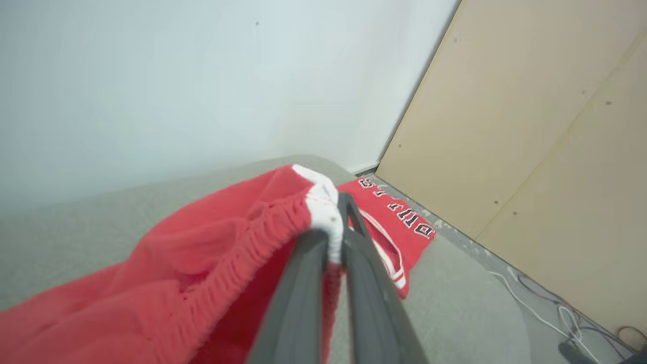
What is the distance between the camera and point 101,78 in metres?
0.335

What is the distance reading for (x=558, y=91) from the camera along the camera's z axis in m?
0.767

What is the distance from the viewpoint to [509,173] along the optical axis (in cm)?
92.3

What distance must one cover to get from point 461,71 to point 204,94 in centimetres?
95.8

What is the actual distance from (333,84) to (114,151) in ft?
1.845

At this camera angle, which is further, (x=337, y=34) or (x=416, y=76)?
(x=416, y=76)

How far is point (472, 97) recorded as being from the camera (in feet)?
3.116

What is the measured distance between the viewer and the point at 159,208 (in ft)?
0.916

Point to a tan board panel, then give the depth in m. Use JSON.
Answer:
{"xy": [530, 126], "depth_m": 0.842}

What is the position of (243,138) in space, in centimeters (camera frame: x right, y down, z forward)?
(-19.6, -13.5, 59.9)

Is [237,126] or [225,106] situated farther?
[237,126]

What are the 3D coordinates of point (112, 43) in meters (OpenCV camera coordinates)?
(-0.294, -0.209, 0.324)

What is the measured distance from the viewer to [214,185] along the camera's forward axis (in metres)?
0.361

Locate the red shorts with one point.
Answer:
(202, 253)

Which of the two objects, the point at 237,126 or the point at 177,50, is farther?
the point at 237,126

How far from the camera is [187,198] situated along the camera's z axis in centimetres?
31.0

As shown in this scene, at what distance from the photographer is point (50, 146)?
1.080 ft

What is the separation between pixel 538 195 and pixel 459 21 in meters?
0.726

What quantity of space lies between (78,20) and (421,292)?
0.568 metres
